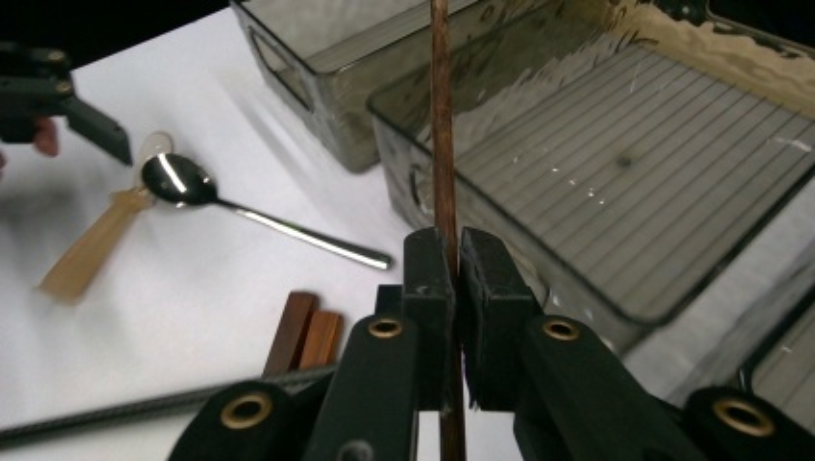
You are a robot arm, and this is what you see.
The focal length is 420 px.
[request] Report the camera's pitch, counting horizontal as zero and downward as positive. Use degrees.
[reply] 54
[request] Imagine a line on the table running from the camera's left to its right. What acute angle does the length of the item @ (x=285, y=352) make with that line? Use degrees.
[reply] 81
